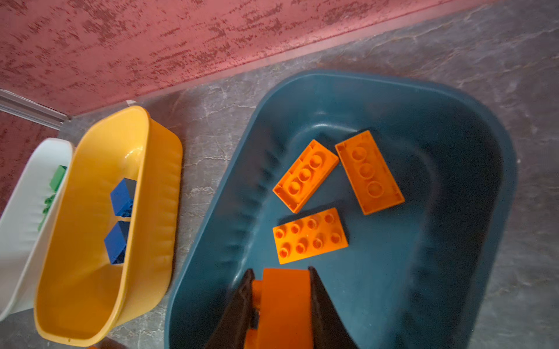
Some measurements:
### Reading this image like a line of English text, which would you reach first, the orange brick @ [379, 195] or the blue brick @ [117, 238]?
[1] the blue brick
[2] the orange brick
1

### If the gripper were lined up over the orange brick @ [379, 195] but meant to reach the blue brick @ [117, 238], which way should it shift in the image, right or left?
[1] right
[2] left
2

